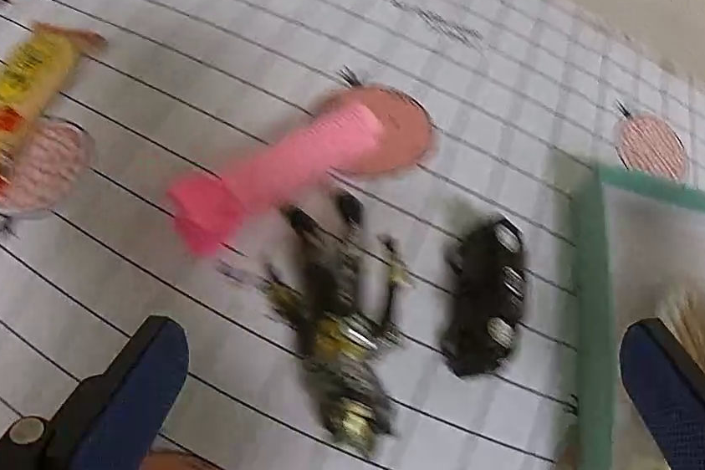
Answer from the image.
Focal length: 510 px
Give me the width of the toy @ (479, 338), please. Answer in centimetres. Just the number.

3.2

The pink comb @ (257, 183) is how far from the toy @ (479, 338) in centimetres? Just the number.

11.4

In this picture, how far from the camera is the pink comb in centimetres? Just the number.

21.5

